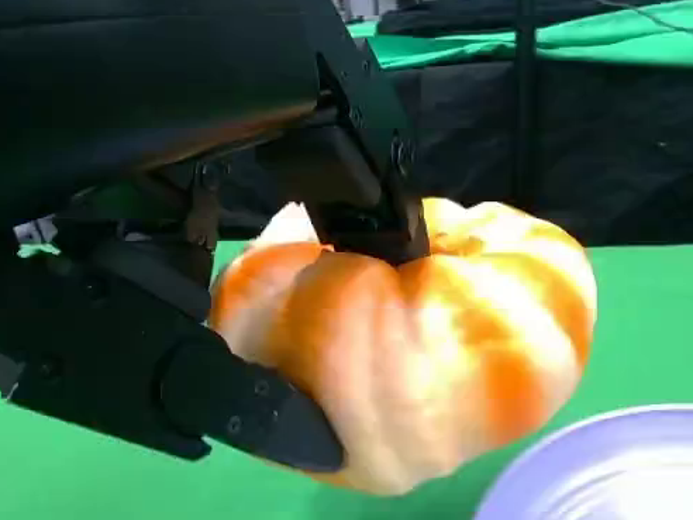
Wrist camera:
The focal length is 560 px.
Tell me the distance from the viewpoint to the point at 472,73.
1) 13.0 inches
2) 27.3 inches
2) 27.3 inches

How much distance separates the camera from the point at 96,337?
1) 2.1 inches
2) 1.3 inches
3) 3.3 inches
3) 3.3 inches

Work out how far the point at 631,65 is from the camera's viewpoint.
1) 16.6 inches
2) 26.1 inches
2) 26.1 inches

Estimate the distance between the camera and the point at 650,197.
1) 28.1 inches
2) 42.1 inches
1) 28.1 inches

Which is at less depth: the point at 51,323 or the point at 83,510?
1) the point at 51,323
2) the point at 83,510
1) the point at 51,323

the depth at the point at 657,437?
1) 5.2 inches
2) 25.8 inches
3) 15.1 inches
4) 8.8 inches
4) 8.8 inches

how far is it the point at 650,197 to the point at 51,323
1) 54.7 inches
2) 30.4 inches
2) 30.4 inches

